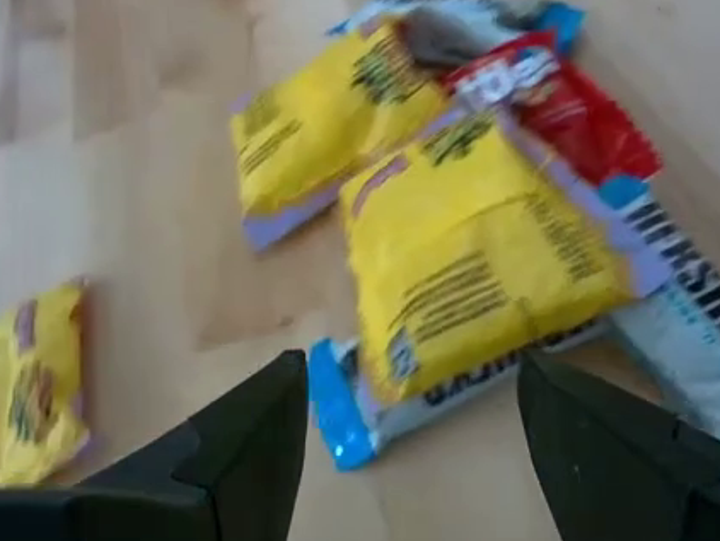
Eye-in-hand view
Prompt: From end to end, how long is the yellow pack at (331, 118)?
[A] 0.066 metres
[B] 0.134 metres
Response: A

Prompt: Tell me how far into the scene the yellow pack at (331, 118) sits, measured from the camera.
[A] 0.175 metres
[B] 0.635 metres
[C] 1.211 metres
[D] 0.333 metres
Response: A

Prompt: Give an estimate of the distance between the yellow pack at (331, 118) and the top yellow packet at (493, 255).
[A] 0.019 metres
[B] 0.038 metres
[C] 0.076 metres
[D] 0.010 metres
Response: C

